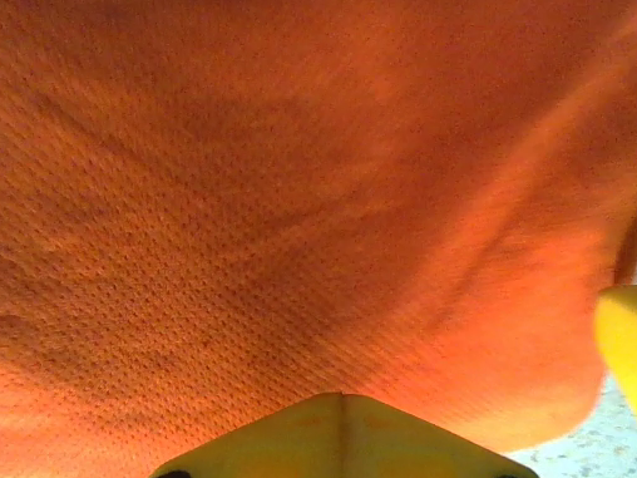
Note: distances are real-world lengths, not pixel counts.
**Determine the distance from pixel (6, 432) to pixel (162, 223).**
I'd say 5.6cm.

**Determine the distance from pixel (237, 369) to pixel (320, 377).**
I'd say 1.9cm.

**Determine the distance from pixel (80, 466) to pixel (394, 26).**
I'd say 12.0cm.

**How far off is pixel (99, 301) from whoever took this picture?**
The depth is 10.1cm.

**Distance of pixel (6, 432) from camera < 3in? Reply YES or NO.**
NO

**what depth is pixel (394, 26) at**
Maybe 10.5cm.

